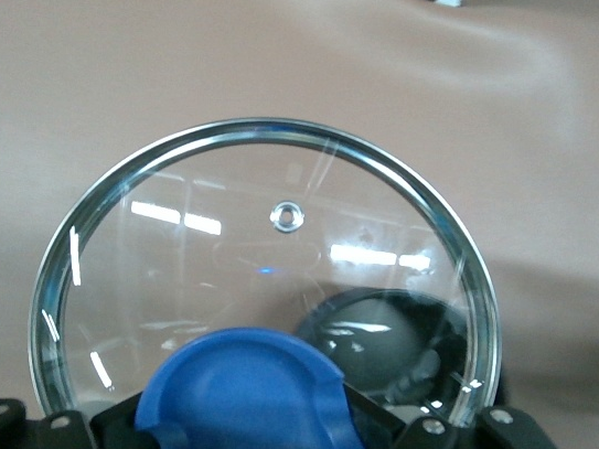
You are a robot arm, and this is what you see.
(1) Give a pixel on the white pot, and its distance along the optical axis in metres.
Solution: I can't find the white pot in this picture.
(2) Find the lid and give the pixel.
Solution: (261,276)
